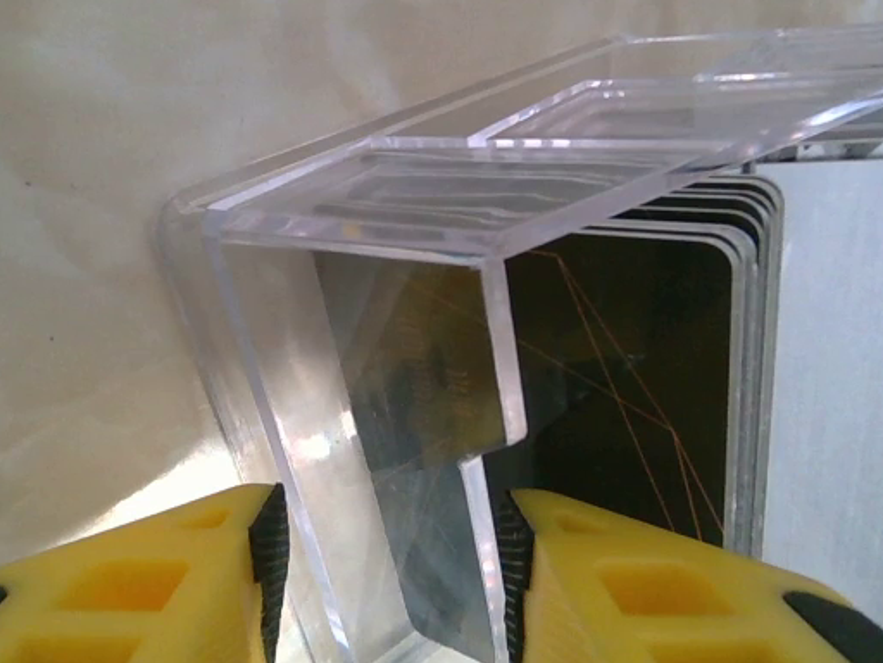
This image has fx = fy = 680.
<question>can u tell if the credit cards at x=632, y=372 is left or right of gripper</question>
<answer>I'd say right.</answer>
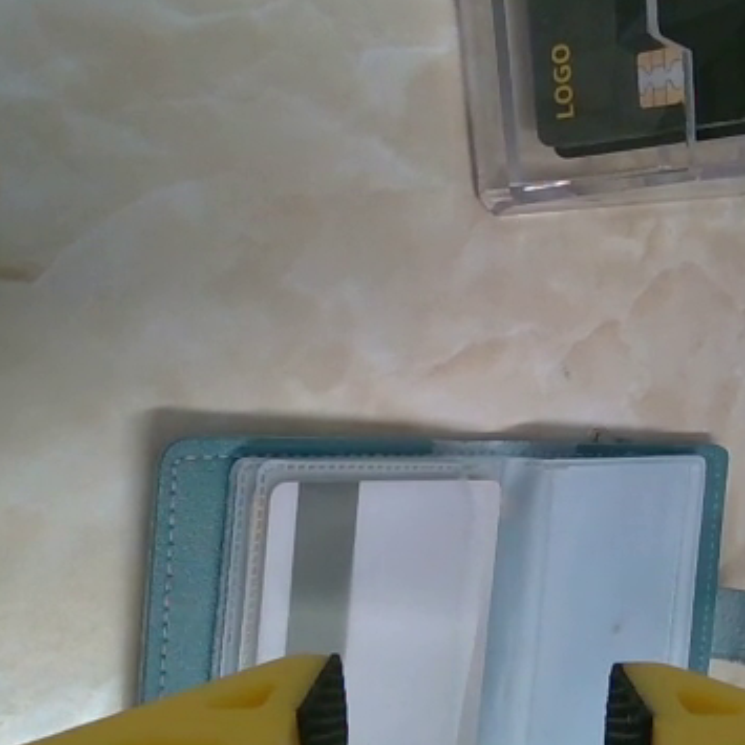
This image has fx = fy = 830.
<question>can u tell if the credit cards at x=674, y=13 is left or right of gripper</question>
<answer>I'd say right.</answer>
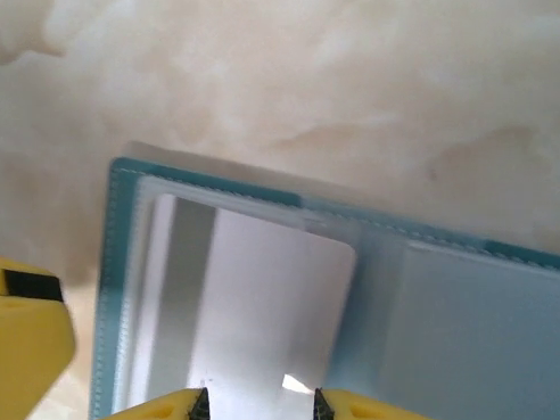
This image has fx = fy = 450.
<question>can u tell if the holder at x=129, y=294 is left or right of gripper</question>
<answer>I'd say left.</answer>
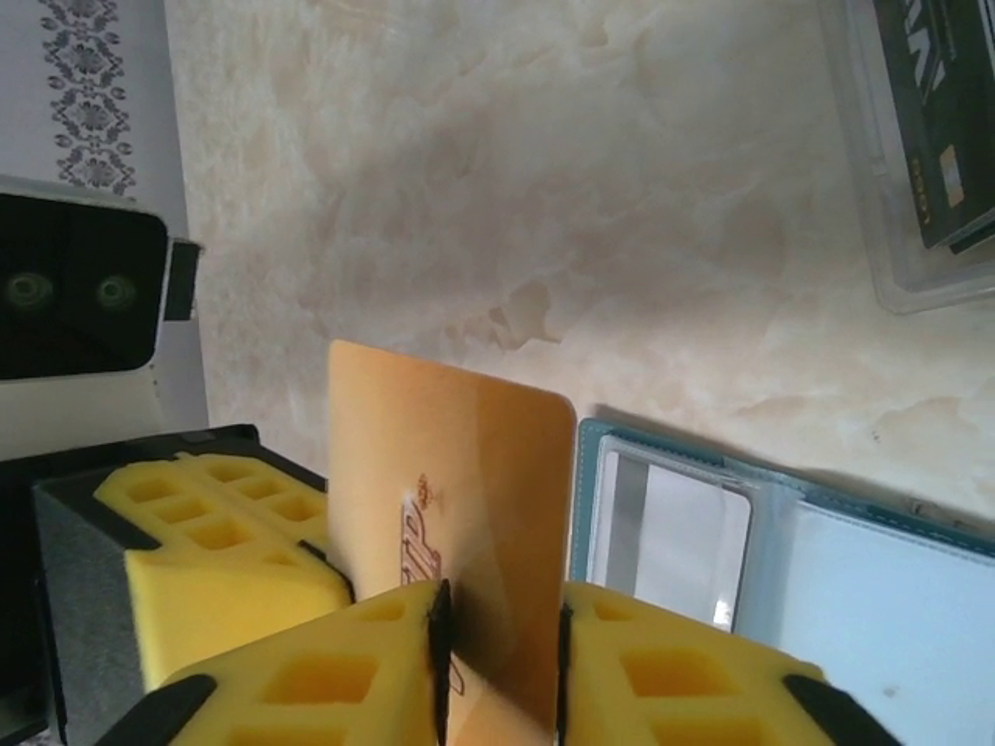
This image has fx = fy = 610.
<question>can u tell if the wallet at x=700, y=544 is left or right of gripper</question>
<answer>I'd say right.</answer>
